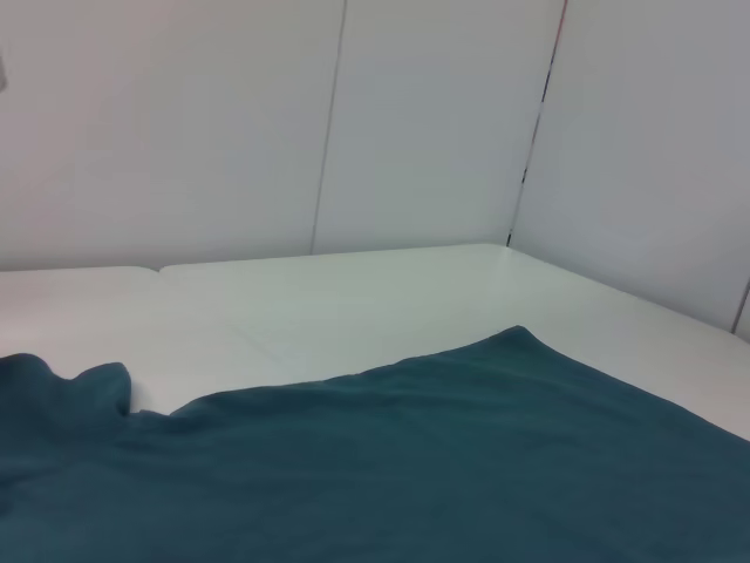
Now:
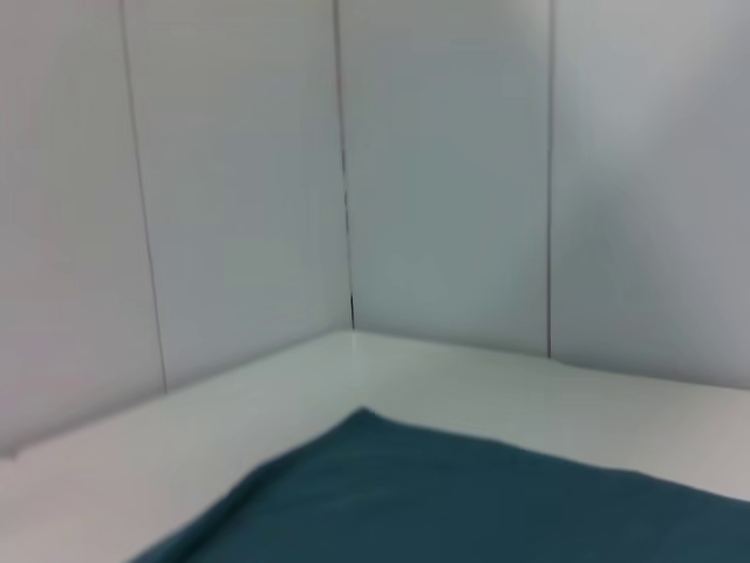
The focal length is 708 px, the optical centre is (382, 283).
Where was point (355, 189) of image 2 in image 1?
[556, 94]
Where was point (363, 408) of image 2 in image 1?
[522, 329]
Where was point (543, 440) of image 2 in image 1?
[729, 421]
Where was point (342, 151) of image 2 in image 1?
[554, 48]
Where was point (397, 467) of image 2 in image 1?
[557, 400]
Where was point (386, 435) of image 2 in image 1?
[544, 363]
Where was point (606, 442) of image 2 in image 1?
out of view
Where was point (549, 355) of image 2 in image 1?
[733, 331]
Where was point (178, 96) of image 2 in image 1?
out of view
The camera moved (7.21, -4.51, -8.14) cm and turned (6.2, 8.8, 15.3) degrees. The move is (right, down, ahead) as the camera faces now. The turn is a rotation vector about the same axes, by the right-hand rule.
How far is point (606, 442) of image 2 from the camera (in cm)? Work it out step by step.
In image 1: out of view, so can't triangulate
Depth ≈ 73.9 cm
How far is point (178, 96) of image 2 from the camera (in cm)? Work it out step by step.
In image 1: out of view, so can't triangulate
Depth ≈ 96.7 cm
